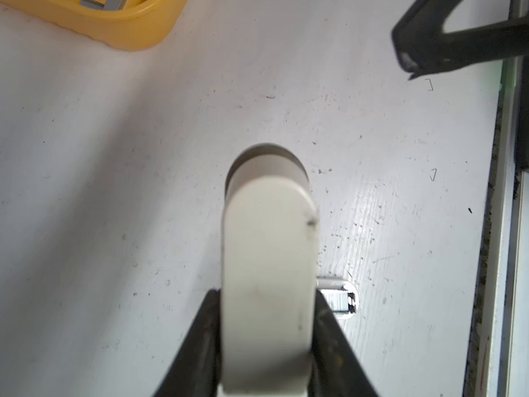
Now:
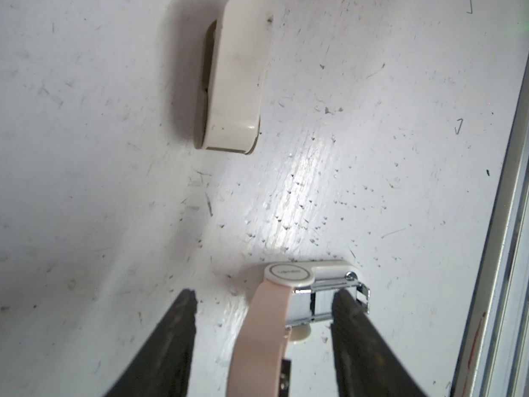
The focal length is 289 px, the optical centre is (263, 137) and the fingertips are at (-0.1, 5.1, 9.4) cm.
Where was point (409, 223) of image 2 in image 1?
[397, 251]
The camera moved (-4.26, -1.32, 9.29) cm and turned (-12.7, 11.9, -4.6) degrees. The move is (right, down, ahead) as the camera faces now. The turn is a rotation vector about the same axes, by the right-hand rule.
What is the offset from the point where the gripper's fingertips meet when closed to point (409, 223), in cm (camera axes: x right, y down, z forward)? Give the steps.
In image 1: (397, 251)
Lens distortion: small
With the camera's turn undone = (397, 251) rotated by (12.7, -11.9, 4.6) degrees = (318, 184)
Parallax in x = 318 − 409 = -91 px
Pixels from centre = 318 − 263 = 55 px
Depth = (focal length × move right − pixels from centre × move ahead) / parallax = (289 × (-4.26) − 55 × 9.29) / (-91) = (-1231.14 − 510.95) / (-91) = -1742.09 / (-91) = 19.1 cm
Right of the camera ≈ 9.7 cm
Down from the camera ≈ 5.3 cm
Offset = (right, down, depth) − fingertips = (9.7, 5.3, 19.1) − (-0.1, 5.1, 9.4) = (9.8, 0.2, 9.7) cm
Between the fingers? no
